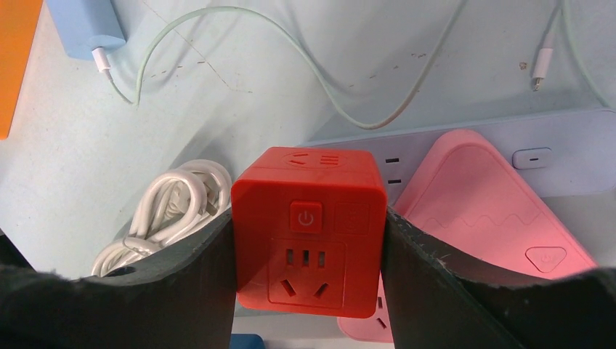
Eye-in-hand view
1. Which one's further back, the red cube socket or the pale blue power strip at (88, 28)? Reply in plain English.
the pale blue power strip
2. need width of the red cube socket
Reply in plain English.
Looks like 2.2 inches.
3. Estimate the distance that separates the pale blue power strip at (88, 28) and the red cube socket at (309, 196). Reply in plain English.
Best guess: 9.0 inches.
